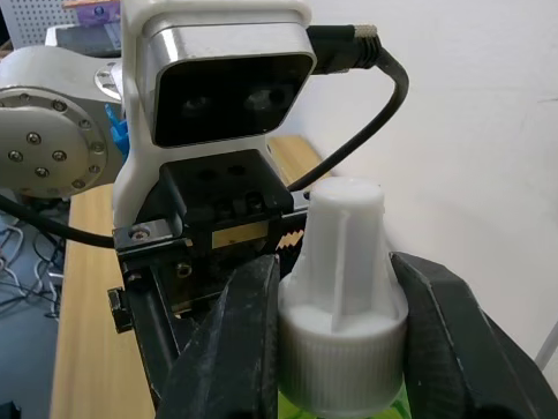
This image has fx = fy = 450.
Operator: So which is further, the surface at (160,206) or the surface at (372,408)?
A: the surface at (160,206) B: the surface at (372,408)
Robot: A
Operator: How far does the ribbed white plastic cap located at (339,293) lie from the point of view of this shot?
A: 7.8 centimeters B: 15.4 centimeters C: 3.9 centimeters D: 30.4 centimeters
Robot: A
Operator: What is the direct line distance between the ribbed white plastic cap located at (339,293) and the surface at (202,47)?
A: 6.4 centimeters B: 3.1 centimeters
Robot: A
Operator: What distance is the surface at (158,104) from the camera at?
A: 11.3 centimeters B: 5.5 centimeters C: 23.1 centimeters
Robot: A
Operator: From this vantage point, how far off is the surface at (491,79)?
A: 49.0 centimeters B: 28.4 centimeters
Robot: B
